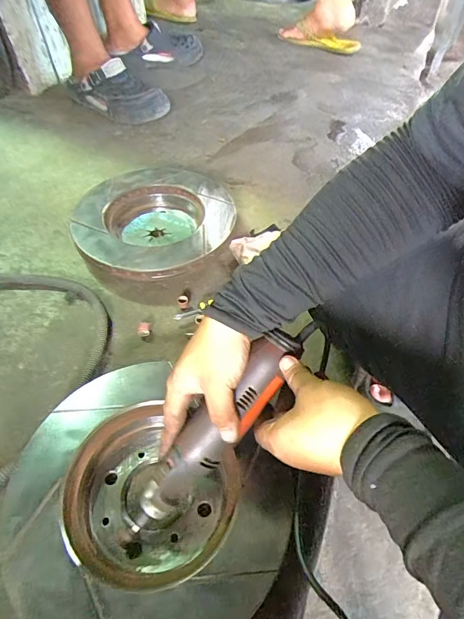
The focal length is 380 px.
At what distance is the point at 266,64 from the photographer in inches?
44.11

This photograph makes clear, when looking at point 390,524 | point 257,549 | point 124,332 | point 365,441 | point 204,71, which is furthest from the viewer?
point 204,71

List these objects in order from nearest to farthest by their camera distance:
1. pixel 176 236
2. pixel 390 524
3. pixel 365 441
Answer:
pixel 390 524
pixel 365 441
pixel 176 236

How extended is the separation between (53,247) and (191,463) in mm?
460

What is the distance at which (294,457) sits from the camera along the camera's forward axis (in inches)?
10.85

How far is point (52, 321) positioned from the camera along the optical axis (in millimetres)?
518

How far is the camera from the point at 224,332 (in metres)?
0.32

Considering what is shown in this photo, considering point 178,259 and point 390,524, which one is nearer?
point 390,524

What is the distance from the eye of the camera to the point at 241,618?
0.29 metres

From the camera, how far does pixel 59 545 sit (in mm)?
315

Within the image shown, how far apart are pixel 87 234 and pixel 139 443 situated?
0.32 meters

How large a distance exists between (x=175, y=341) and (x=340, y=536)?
0.39 meters

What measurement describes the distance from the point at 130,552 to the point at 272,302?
263 mm

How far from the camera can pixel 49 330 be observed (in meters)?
0.51

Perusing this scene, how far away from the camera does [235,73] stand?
42.55 inches

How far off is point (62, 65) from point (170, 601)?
4.231ft

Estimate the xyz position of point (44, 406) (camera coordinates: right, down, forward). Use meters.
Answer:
(-0.219, 0.113, 0.440)

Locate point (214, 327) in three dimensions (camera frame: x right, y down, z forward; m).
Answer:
(-0.015, 0.016, 0.320)

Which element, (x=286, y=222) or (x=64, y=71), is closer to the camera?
(x=286, y=222)

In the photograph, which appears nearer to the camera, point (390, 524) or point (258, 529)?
point (390, 524)

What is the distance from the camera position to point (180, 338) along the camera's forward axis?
510 mm

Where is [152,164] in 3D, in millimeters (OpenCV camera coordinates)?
(-166, -302, 787)

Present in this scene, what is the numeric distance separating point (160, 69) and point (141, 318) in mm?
853
